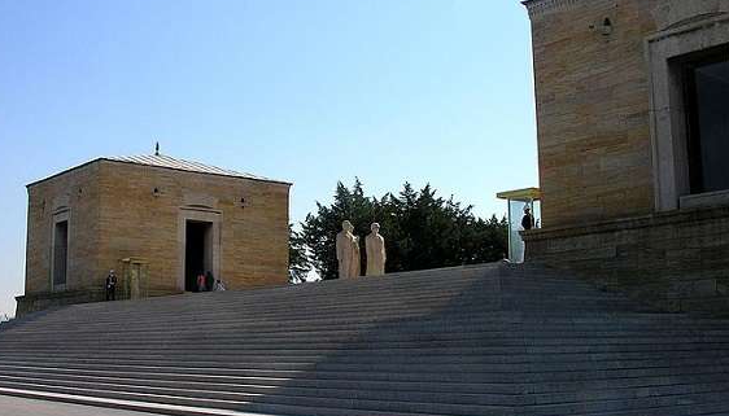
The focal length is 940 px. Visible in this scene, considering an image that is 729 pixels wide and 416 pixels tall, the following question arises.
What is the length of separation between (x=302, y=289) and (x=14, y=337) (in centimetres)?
829

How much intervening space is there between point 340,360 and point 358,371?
581 mm

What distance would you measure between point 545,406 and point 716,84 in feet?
33.7

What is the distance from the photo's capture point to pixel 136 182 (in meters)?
29.8

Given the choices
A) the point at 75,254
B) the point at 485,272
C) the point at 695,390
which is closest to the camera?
the point at 695,390

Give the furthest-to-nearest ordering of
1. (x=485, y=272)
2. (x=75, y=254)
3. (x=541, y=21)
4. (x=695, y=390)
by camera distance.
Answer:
(x=75, y=254)
(x=541, y=21)
(x=485, y=272)
(x=695, y=390)

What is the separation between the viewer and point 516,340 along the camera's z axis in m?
11.4

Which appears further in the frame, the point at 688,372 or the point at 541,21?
the point at 541,21

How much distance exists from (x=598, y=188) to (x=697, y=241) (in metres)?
2.48

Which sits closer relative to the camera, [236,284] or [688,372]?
[688,372]

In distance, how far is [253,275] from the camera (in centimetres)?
3199

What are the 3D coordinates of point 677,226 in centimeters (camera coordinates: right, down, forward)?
(555, 32, 1678)

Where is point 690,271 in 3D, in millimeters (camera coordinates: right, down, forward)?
(5656, 1102, 16438)

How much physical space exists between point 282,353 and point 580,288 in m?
5.70

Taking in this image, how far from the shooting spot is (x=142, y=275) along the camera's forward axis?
2927 cm

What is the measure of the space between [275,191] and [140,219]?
5.34 metres

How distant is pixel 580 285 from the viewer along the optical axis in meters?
16.9

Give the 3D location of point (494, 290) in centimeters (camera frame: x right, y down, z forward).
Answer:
(197, 126, 1427)

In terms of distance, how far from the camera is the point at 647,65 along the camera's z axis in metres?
18.0

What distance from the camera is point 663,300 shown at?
55.1 feet

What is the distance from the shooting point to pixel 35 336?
21.8 meters

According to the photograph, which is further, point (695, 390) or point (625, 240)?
point (625, 240)

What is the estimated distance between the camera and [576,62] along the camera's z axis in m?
19.2
